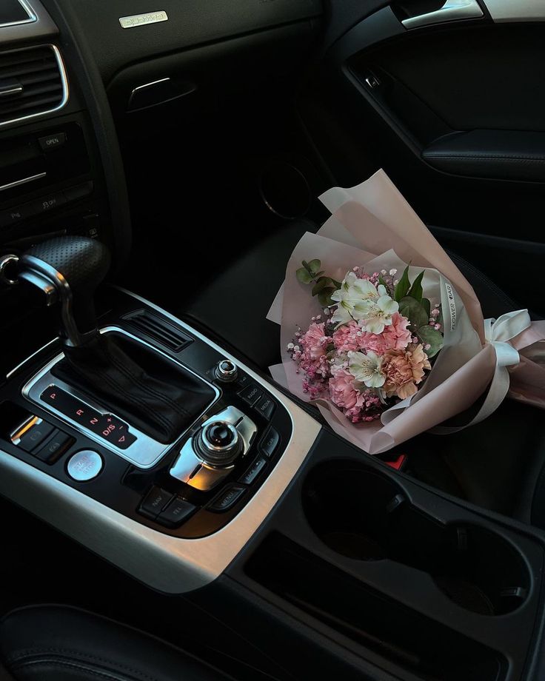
Operator: Find the distance between the gear shift lever at column 106, row 353 and the camera. Give it in mm. Just the number.
Robot: 877
Operator: Roughly how far is the bouquet of flowers at column 367, row 339 from the gear shift lever at column 106, row 353 in the actual scene, in mm? Just the number.
Robot: 237
Operator: The point at column 238, row 514 and the point at column 463, row 3: which is further from the camera?
Robot: point at column 463, row 3
